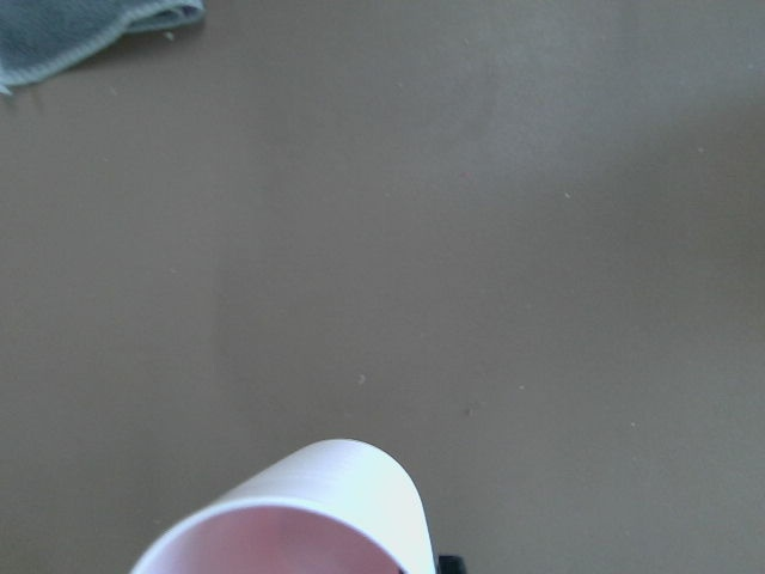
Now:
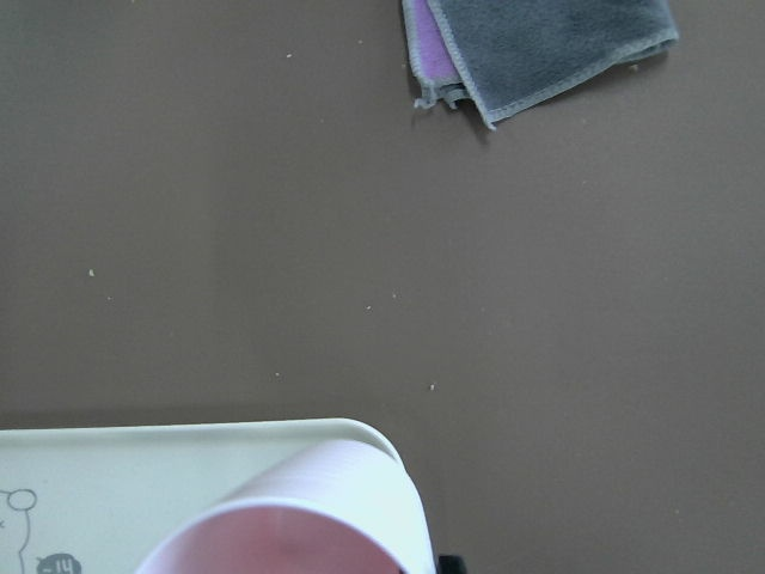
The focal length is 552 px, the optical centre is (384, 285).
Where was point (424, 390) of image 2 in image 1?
out of view
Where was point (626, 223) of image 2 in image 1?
[144, 207]
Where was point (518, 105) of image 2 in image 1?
[45, 69]
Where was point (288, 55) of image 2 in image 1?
out of view
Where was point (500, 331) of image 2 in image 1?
[6, 319]
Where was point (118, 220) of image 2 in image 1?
out of view
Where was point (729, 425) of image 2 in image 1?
[220, 432]
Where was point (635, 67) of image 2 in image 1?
[170, 35]
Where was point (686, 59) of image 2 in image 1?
[224, 30]
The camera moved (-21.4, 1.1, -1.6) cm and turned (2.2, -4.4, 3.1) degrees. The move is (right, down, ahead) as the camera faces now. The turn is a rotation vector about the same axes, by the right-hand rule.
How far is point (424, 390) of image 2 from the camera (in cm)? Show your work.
In image 1: out of view, so can't triangulate
Estimated depth ~ 28.8 cm
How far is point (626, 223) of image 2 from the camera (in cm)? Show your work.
In image 1: (144, 207)
Lens distortion: small
Without the rotation = (144, 207) rotated by (-2.2, 4.4, -3.1) degrees = (191, 242)
Parallax in x = 191 - 626 = -435 px
Pixels from centre = 191 - 384 = -193 px
Depth = (focal length * move right - pixels from centre * move ahead) / parallax = (552 * (-21.4) - (-193) * (-1.6)) / (-435) = (-11812.8 - 308.8) / (-435) = -12121.6 / (-435) = 27.9 cm
